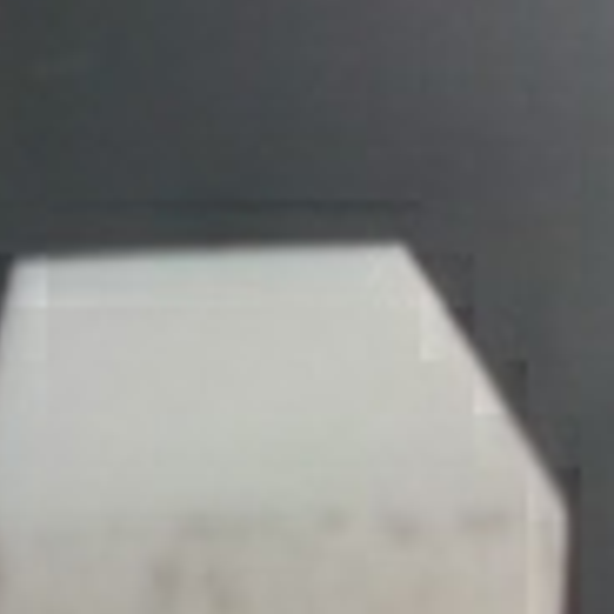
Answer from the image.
Operator: In this picture, how far from the camera is the point at [583, 477]? A rough figure will do.
Robot: around 197 mm
Operator: In this picture, how far from the camera is the point at [330, 143]? A rough figure will do.
Robot: around 167 mm
Operator: In this picture, how far from the camera is the point at [270, 50]? A rough figure will do.
Robot: around 160 mm
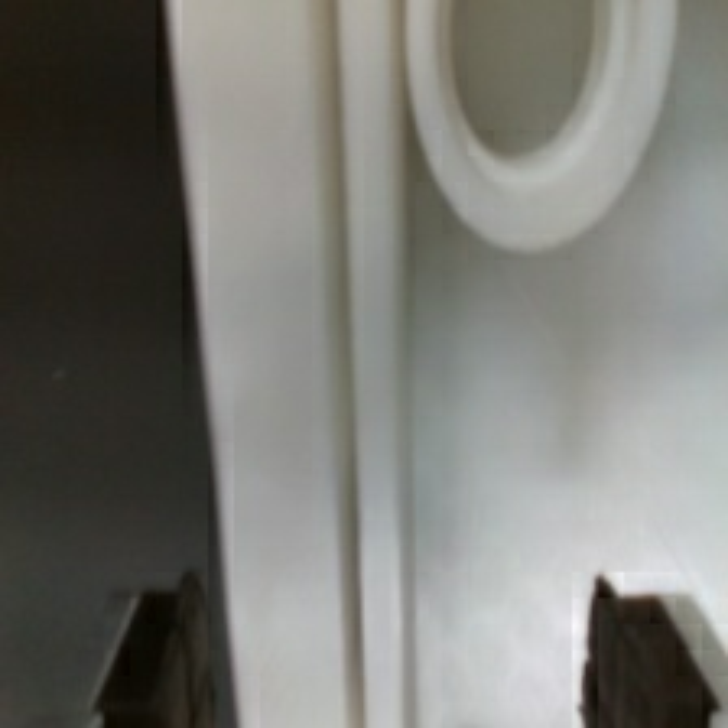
Operator: In this picture, how far from the camera is the point at [21, 583]? A rough figure will do.
Robot: around 128 mm
Operator: In this picture, how far from the camera is the point at [411, 398]? A rough figure will do.
Robot: around 103 mm
Operator: In this picture, how far from the camera is the point at [125, 511]? A rough figure will do.
Robot: around 120 mm
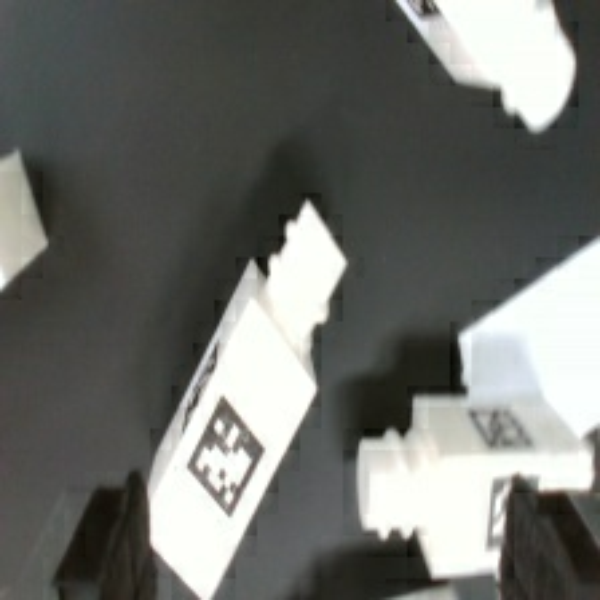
Operator: In this picture, how far from the camera is the point at [54, 266]? A rough figure will do.
Robot: around 162 mm
Operator: In this picture, how far from the camera is the point at [293, 301]? A rough figure will do.
Robot: around 153 mm
Operator: In this picture, how far from the camera is the point at [234, 204]? A rough figure will do.
Robot: around 166 mm
